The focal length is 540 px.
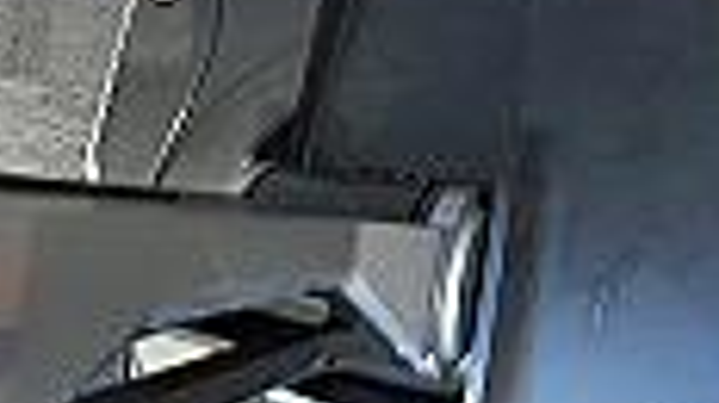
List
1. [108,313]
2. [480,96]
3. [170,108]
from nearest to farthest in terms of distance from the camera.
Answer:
[108,313] → [480,96] → [170,108]

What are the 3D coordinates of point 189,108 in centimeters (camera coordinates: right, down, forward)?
(-15.7, -8.7, 51.7)

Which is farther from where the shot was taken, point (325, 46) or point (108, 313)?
point (325, 46)

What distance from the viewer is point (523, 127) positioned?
1.297 ft

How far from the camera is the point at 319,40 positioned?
49.0 cm

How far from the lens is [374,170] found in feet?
1.50

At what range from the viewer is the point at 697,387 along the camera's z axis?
12.76 inches

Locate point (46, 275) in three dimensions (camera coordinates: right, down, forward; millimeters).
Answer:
(-66, 16, 119)

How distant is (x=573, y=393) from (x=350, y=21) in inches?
14.59

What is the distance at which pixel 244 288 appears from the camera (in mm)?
179

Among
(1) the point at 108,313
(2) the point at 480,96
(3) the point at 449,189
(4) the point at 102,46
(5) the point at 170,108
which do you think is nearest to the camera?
(1) the point at 108,313

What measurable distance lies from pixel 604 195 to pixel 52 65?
0.96 metres

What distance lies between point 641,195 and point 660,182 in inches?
0.57

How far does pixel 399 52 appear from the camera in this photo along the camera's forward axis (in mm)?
482

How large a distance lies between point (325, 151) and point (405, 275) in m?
0.23

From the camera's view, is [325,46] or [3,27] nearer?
[325,46]

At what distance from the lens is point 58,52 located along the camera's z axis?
973 mm

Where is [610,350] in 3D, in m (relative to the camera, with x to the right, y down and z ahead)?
(0.167, 0.099, 0.348)

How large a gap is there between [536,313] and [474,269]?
0.07 metres

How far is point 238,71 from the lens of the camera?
1.673 feet

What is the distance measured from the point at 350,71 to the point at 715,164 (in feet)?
1.00

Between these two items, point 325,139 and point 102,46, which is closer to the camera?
point 325,139

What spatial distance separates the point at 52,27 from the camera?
98.0 centimetres
